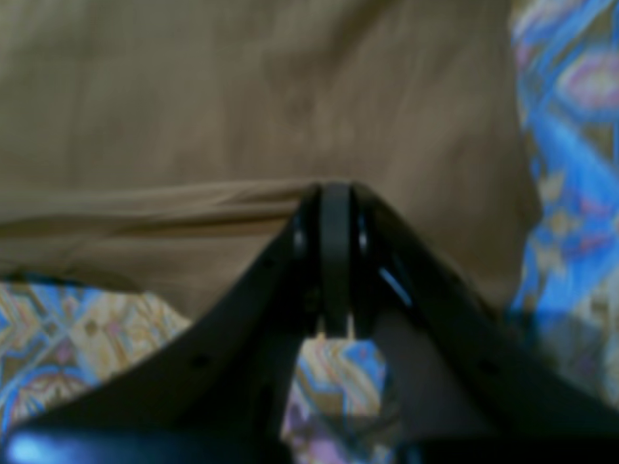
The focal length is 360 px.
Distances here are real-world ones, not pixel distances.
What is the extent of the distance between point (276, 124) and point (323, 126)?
2.6cm

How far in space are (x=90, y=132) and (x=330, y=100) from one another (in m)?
0.147

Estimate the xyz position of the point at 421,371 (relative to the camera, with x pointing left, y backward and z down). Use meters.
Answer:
(-0.022, -0.068, 0.027)

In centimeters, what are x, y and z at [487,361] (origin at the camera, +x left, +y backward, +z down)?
(-2.9, -5.5, 2.1)

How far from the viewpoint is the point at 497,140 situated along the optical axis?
168 mm

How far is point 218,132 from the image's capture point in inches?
8.13

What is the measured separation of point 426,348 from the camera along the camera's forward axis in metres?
0.064

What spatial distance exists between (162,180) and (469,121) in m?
0.170

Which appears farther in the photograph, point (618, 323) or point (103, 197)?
point (103, 197)

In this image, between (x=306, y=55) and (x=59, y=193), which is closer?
(x=306, y=55)

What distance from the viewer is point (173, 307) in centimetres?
19.4

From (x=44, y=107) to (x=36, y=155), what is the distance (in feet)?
0.097

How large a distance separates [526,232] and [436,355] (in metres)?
0.132

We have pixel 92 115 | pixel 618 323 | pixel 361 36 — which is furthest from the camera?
pixel 92 115

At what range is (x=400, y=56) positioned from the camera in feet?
0.599

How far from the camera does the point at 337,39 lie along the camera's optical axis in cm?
19.1

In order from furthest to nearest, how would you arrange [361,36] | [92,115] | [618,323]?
1. [92,115]
2. [361,36]
3. [618,323]

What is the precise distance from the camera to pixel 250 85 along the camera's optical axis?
20.2cm

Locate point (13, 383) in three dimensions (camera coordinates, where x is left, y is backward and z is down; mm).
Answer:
(175, -229, 90)

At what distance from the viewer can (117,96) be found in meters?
0.223

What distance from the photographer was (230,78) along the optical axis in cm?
20.5

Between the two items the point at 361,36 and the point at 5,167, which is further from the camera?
the point at 5,167

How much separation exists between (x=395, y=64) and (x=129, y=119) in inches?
6.11
